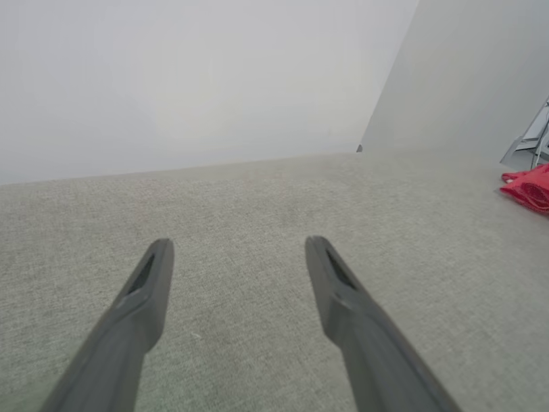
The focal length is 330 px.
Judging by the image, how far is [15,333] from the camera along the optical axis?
0.474 ft

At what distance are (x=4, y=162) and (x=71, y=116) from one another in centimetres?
9.7

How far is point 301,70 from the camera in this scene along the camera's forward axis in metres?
0.535

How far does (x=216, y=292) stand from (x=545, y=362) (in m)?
0.206

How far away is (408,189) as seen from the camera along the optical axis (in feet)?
1.225

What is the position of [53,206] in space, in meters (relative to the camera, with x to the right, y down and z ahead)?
(-0.164, 0.000, 0.228)

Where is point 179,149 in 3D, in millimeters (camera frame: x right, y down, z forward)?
(-146, -87, 489)

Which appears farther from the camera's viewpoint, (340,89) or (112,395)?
(340,89)

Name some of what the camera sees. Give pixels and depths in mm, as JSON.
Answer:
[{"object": "pale wall", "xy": [80, 64], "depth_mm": 350}]

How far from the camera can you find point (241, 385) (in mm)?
152

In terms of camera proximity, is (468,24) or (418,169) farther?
(468,24)

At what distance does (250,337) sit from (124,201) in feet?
0.486

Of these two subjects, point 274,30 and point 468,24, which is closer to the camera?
point 274,30

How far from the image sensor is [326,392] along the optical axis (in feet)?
0.527

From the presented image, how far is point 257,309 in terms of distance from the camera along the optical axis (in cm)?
18.9

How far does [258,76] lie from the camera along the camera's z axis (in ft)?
1.627

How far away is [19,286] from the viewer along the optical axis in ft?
0.541

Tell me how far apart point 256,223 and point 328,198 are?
3.52 inches
